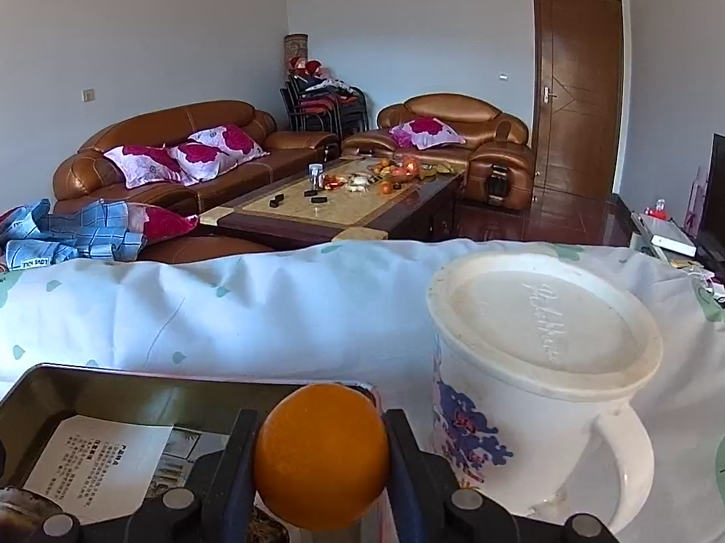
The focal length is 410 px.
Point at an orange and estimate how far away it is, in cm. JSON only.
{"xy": [322, 459], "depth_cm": 9.4}
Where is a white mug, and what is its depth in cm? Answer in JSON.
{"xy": [544, 354], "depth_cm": 12.6}
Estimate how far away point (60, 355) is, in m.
0.25
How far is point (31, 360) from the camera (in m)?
0.25
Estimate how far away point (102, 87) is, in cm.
229.4
